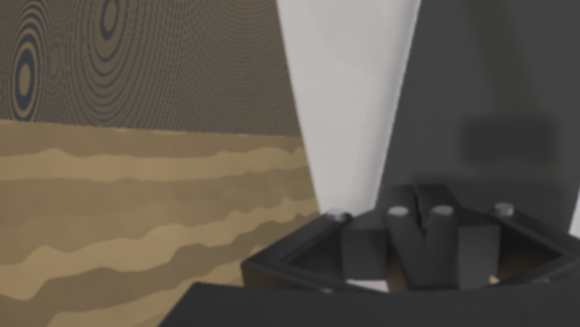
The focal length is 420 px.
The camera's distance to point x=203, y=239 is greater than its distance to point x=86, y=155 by 13.9 cm.
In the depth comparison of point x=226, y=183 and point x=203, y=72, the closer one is point x=226, y=183.
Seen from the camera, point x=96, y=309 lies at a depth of 40.3 cm.
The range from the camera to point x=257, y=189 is 72.5 cm.
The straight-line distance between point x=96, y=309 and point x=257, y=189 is 37.5 cm.
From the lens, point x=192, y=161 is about 59.7 cm away.
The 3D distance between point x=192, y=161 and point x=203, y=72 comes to 84.6 cm.
